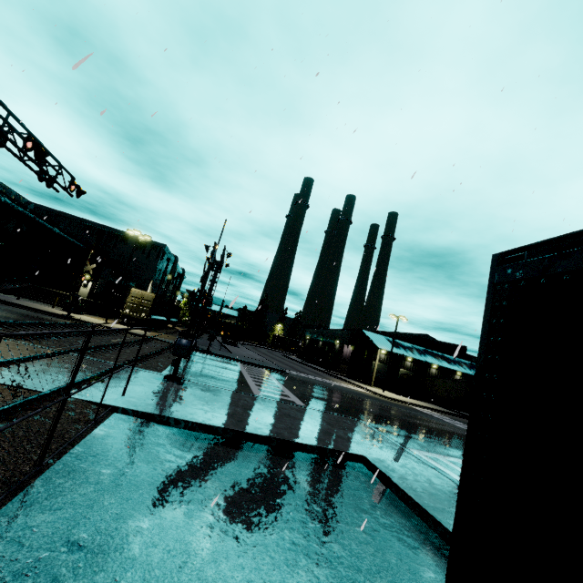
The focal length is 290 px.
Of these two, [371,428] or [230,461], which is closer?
[230,461]

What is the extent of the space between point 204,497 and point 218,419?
3.32 m

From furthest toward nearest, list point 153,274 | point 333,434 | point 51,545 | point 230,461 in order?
point 153,274
point 333,434
point 230,461
point 51,545

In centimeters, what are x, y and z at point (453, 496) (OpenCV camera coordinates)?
(406, 516, 732)

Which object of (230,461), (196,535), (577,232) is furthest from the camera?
(230,461)

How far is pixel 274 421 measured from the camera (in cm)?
980

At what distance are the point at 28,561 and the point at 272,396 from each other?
13055 mm

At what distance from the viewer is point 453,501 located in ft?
23.0

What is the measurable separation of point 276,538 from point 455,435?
18962 mm

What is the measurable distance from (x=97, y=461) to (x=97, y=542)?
186 cm

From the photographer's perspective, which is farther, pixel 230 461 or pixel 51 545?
pixel 230 461

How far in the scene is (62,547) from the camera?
3139 mm

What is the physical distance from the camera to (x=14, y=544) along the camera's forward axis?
9.93ft

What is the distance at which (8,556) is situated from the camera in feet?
9.47

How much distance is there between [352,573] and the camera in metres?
4.40

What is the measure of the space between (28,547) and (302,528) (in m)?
3.93

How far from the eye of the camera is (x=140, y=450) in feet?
19.0

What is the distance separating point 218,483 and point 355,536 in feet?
9.08

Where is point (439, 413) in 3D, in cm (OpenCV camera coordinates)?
(1631, 1340, 3212)

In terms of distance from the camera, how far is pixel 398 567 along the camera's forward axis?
4805 mm

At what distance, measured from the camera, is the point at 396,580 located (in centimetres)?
450

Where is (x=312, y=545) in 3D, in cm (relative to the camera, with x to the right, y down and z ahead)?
(35, 417, 479)
